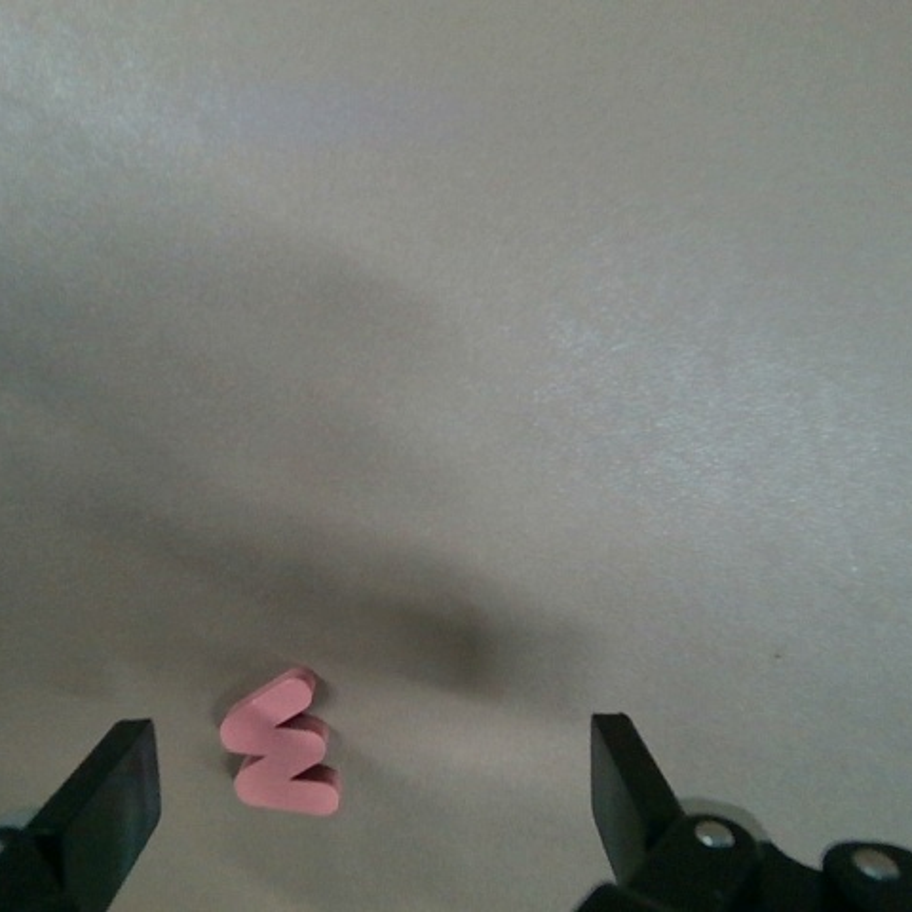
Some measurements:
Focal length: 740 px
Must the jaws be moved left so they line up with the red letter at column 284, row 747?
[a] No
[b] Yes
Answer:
b
